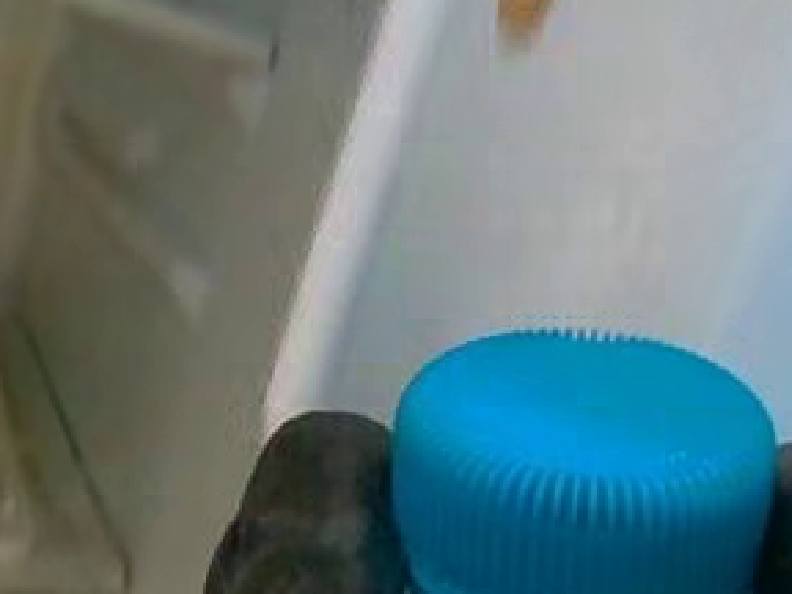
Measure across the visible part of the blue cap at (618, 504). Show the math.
True size ≈ 2.8 cm
Edge pixels: (394, 504), (771, 504)
Size in pixels = 771 - 394 = 377 px
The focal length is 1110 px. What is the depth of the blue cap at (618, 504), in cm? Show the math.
Depth = focal length * true size / size in pixels = 1110 * 2.8 / 377 = 8.2 cm
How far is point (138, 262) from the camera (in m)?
0.377
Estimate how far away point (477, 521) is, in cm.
7.9
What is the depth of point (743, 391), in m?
0.091
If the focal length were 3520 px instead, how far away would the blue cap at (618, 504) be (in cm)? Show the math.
Depth = focal length * true size / size in pixels = 3520 * 2.8 / 377 = 26.1 cm
